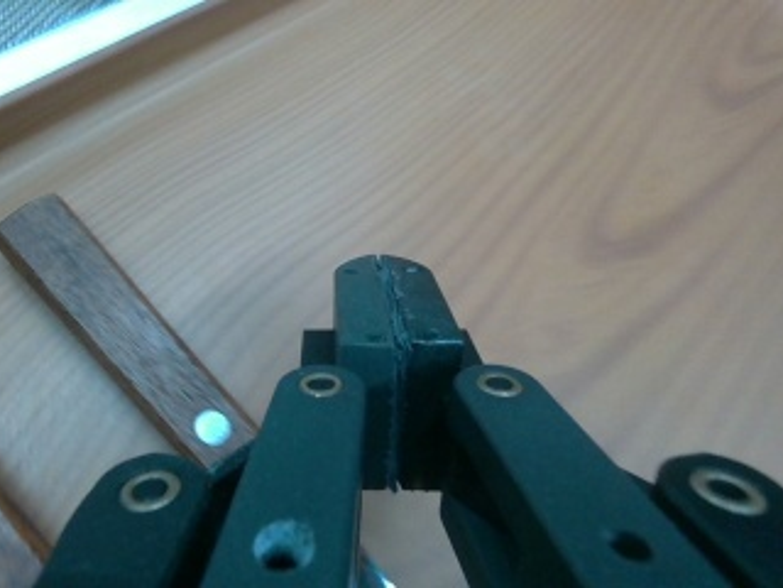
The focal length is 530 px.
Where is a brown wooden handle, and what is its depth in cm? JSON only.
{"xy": [42, 238], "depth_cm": 11.5}
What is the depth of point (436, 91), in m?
0.167
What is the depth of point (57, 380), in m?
0.109
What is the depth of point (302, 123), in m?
0.149
